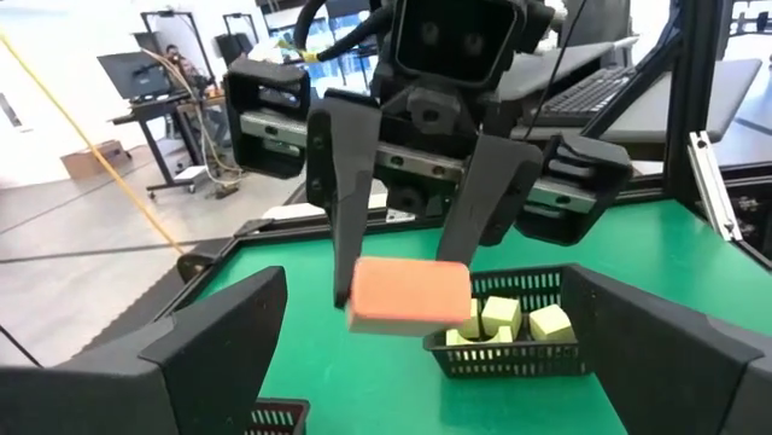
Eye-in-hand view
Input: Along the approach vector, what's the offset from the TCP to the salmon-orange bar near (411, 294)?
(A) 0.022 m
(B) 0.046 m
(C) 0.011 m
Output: (A)
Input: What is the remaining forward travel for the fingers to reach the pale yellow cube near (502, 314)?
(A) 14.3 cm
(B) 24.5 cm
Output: (B)
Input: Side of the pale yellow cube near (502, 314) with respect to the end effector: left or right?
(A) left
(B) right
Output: (B)
